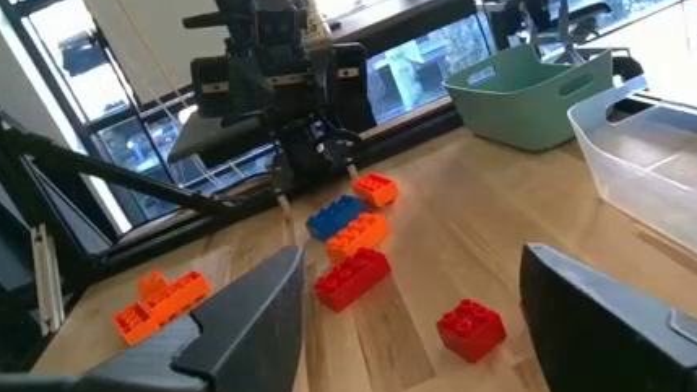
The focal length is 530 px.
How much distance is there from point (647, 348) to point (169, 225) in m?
0.81

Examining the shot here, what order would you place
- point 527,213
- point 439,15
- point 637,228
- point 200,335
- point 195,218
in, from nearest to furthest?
point 200,335
point 637,228
point 527,213
point 195,218
point 439,15

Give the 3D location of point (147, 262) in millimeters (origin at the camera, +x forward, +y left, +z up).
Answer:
(761, 285, -94)

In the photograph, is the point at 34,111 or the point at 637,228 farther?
the point at 34,111

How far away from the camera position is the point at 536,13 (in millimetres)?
2848

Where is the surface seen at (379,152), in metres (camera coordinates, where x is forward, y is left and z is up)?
(0.761, -0.045, 0.064)

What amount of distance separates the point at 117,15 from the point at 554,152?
3073 millimetres

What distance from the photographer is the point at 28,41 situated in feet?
10.12

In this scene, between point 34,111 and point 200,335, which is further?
point 34,111

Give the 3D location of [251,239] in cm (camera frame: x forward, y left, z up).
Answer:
(68.0, 12.3, -5.6)

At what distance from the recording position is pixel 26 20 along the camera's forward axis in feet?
10.06

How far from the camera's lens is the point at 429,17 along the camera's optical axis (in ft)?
3.69

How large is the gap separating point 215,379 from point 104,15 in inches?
134.90

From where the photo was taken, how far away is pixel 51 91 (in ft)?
10.46

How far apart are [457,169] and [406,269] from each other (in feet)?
0.63

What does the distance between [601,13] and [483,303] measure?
346.4 cm

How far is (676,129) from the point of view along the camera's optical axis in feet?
1.62

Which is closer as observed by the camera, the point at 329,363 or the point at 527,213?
the point at 329,363

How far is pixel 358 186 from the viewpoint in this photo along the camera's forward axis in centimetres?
64.4

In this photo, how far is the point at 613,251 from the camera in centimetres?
37.9

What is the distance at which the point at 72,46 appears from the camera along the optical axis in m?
3.14

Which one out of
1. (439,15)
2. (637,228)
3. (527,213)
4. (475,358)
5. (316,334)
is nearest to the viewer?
(475,358)

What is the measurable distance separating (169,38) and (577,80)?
2.93 m
